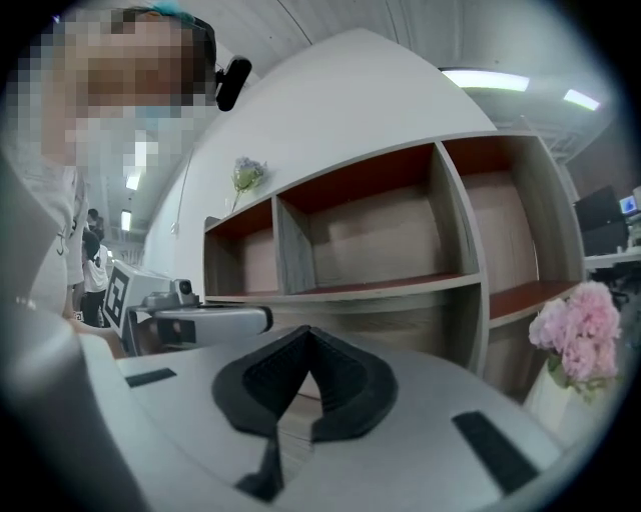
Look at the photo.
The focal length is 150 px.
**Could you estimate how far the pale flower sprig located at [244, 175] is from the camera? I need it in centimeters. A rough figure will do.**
48 centimeters

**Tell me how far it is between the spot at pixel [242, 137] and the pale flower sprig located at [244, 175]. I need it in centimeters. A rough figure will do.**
44 centimeters

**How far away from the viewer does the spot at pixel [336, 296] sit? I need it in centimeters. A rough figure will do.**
22 centimeters

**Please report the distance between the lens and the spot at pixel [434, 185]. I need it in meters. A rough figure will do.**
0.22 meters

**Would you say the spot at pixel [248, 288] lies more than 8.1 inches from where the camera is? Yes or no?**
yes

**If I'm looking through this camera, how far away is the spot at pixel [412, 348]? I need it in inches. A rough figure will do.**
10 inches

